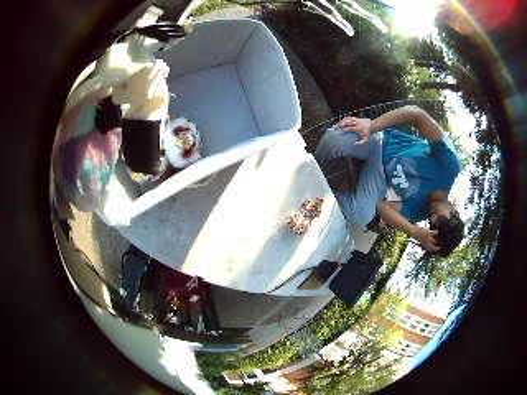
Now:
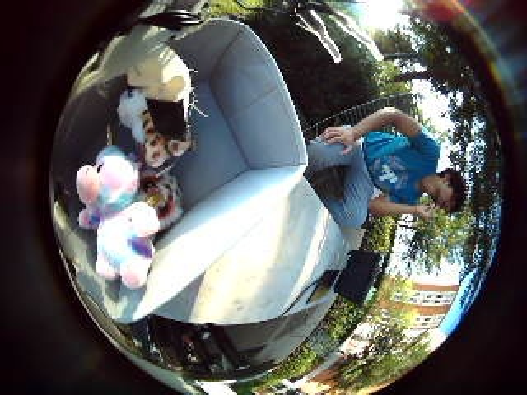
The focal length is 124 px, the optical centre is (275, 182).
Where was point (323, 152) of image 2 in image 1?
[337, 139]
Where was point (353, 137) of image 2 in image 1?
[370, 130]
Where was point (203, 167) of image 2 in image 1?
[223, 128]
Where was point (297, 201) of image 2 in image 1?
[304, 179]
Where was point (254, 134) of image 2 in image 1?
[265, 105]
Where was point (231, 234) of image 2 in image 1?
[228, 159]
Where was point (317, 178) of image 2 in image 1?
[333, 169]
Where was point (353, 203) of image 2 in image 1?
[363, 199]
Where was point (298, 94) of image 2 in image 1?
[328, 85]
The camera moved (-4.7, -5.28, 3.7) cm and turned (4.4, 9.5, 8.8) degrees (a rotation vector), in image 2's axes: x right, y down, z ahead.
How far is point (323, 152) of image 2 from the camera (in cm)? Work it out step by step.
Match in image 1: (337, 139)
Lens distortion: too large to triangulate
Estimated depth ≈ 54.7 cm
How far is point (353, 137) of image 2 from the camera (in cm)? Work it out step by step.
Match in image 1: (370, 130)
Lens distortion: too large to triangulate
Estimated depth ≈ 49.0 cm
